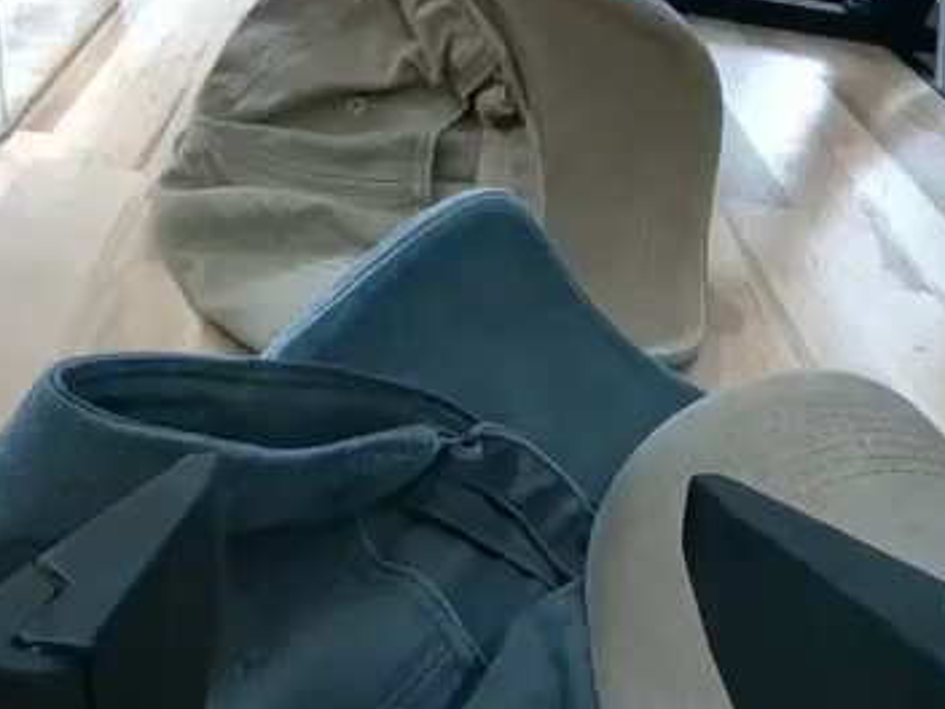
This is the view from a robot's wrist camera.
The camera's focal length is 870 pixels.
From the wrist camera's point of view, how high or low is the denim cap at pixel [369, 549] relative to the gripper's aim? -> 64mm down
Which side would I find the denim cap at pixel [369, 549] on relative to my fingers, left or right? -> left
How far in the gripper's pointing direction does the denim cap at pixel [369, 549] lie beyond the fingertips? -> 95mm
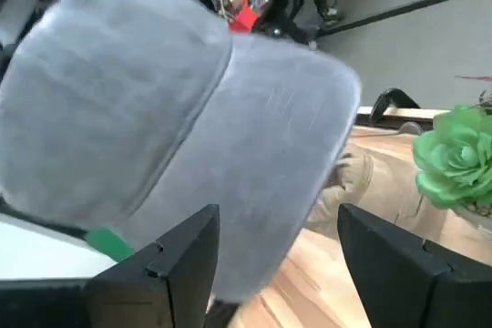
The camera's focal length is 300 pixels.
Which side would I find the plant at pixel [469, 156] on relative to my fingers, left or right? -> right
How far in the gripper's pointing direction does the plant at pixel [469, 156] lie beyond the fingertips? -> 135mm
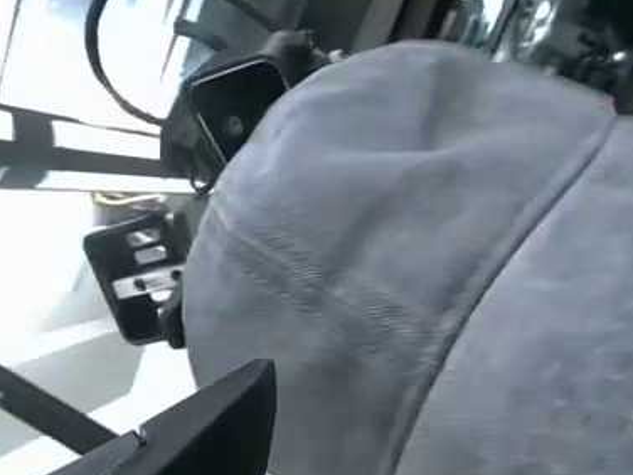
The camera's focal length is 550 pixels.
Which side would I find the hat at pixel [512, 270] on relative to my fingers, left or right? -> right
